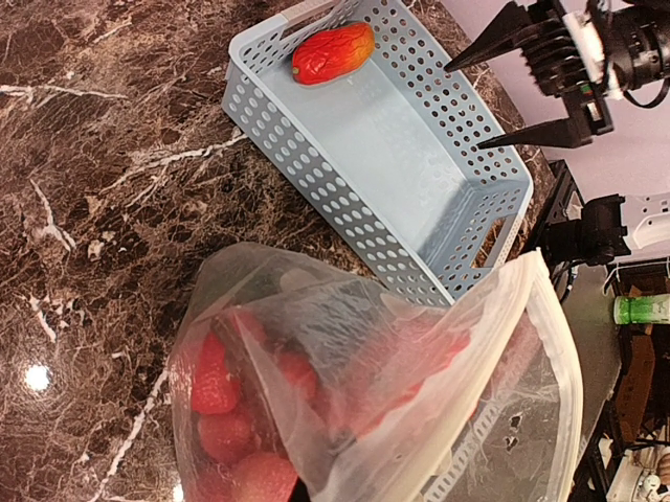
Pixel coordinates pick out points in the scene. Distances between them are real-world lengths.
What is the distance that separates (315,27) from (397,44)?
9.7cm

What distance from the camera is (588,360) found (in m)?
0.555

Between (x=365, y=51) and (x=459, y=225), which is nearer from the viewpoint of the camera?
(x=365, y=51)

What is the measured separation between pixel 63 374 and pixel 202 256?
0.493 ft

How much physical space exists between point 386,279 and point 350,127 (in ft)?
0.522

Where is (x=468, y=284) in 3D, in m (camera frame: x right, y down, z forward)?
(0.132, 0.030, 0.314)

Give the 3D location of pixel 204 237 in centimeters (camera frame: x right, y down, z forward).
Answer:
(-9.8, -1.2, 27.9)

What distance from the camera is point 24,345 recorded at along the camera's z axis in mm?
200

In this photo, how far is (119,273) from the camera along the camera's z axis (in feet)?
0.802

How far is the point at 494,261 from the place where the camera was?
1.029 feet

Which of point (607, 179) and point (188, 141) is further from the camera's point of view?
point (607, 179)

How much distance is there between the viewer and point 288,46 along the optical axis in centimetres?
29.5

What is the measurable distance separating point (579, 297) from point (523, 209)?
34.8cm

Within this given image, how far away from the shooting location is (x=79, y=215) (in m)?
0.233

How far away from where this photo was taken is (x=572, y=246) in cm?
44.2

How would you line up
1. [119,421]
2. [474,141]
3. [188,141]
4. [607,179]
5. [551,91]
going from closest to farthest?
1. [551,91]
2. [119,421]
3. [188,141]
4. [474,141]
5. [607,179]

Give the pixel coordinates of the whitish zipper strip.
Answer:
(565, 346)

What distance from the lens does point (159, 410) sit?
0.799ft
